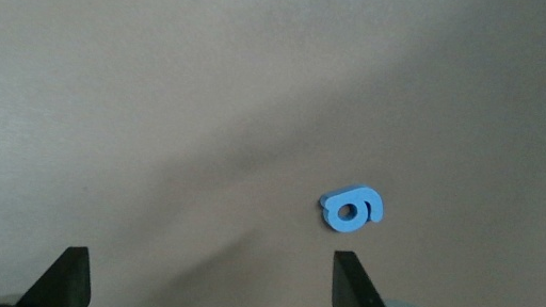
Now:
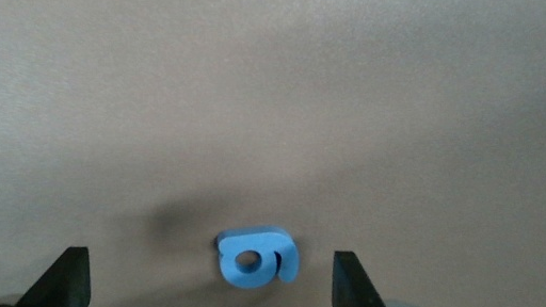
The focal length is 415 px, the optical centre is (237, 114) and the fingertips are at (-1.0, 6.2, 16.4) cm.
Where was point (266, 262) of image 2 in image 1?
[360, 210]
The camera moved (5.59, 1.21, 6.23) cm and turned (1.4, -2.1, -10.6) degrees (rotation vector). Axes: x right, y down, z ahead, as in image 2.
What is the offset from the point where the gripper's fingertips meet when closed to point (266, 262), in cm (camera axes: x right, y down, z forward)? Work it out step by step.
Same point in image 1: (360, 210)
Lens distortion: small
With the camera's turn undone = (360, 210) rotated by (-1.4, 2.1, 10.6) degrees = (356, 245)
Shift in x = 356 − 266 = 90 px
Pixels from centre = 356 − 237 = 119 px
Depth = (focal length × move right − pixels from centre × move ahead) / shift = (415 × 5.59 − 119 × 6.23) / 90 = (2319.85 − 741.37) / 90 = 1578.48 / 90 = 17.5 cm
Right of the camera = (x − centre x) × depth / focal length = (266 − 237) × 17.5 / 415 = 1.2 cm
Down from the camera = (y − centre y) × depth / focal length = (262 − 114) × 17.5 / 415 = 6.2 cm
Offset = (right, down, depth) − fingertips = (1.2, 6.2, 17.5) − (-1.0, 6.2, 16.4) = (2.2, 0.0, 1.1) cm
Would the fingertips close on that exact spot? maybe
